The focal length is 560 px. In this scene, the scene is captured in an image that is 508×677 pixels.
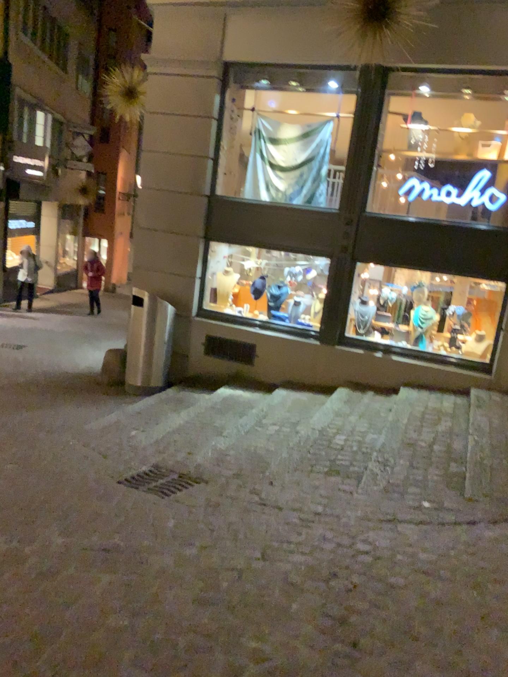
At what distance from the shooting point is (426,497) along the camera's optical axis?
11.0 ft

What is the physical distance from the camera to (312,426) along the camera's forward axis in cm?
468

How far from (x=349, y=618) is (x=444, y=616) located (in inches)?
14.9

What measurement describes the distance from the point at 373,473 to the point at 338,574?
4.26 feet

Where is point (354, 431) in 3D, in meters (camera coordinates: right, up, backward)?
(0.81, -0.80, -4.52)

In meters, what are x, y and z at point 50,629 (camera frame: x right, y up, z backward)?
(-0.73, -1.07, -2.02)

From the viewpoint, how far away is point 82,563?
2494mm

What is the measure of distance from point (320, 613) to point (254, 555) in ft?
1.72

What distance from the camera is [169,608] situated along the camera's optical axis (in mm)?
2180

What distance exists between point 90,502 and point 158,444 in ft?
3.71

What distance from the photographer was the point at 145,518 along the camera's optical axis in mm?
3023

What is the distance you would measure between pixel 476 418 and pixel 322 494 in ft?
6.35

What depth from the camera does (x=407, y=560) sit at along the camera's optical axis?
2.64 metres

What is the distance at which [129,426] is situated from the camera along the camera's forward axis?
4.77 metres

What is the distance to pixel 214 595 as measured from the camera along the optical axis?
2291mm

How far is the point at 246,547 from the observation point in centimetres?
273

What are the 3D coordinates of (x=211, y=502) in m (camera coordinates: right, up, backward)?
(-0.24, -1.00, -3.29)
